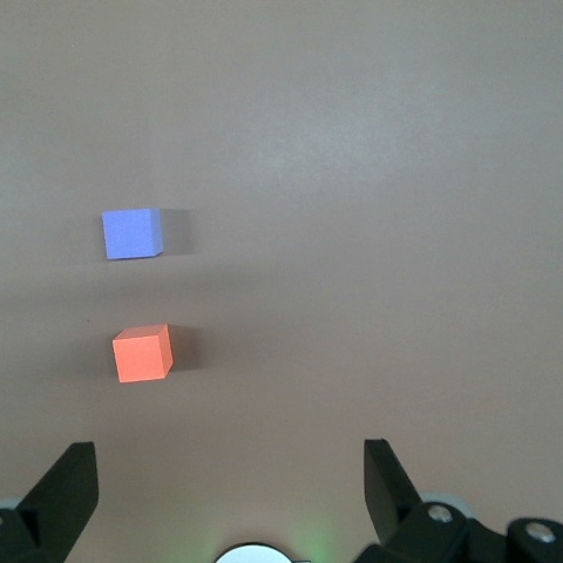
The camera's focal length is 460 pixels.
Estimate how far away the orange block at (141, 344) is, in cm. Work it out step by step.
True span ≈ 7.0 cm
Edges: (139, 327), (146, 378)
Apparent span = √((146 − 139)² + (378 − 327)²) = 51 px
Depth = focal length × true span ÷ apparent span = 460 × 7.0 ÷ 51 = 63.1 cm
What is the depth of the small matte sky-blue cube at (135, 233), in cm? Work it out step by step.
True span ≈ 6.9 cm
Edges: (104, 235), (159, 232)
Apparent span = √((159 − 104)² + (235 − 232)²) = 55 px
Depth = focal length × true span ÷ apparent span = 460 × 6.9 ÷ 55 = 57.7 cm
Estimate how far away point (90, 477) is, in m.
0.149
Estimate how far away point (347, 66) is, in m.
0.595
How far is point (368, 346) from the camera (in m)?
0.664
